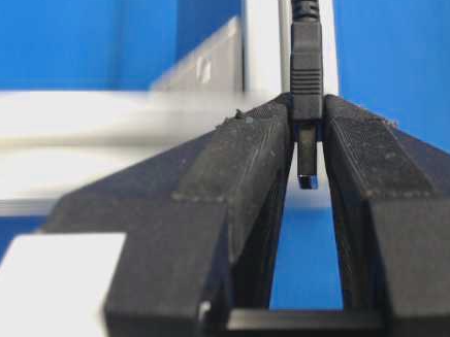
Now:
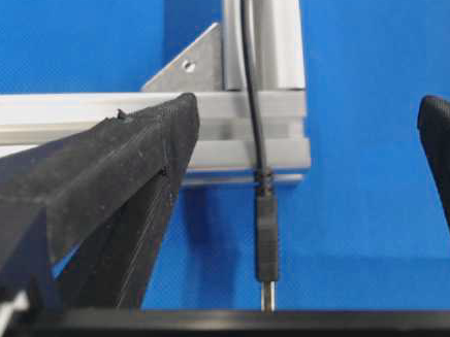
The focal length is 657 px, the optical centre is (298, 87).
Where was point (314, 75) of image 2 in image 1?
[345, 81]
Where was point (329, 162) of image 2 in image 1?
hidden
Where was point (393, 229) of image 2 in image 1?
hidden
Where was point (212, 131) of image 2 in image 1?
hidden
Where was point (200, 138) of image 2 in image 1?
hidden
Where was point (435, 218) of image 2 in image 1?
out of view
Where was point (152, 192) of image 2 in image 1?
on the gripper
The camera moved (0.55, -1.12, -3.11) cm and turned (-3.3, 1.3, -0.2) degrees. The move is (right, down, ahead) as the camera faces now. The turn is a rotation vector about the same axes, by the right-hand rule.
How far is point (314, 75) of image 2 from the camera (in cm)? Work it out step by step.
In image 1: (345, 81)
Lens distortion: small
Corrected for the turn = (345, 81) rotated by (3.3, -1.3, 0.2) degrees = (330, 43)
Shift in y = 43 - 75 = -32 px
Pixels from centre = 43 - 87 = -44 px
Depth = (focal length * move down - pixels from centre * move ahead) / shift = (657 * (-1.12) - (-44) * (-3.11)) / (-32) = (-735.84 - 136.84) / (-32) = -872.68 / (-32) = 27.3 cm
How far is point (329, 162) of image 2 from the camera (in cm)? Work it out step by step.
In image 1: hidden, so can't triangulate
Depth: about 26.4 cm
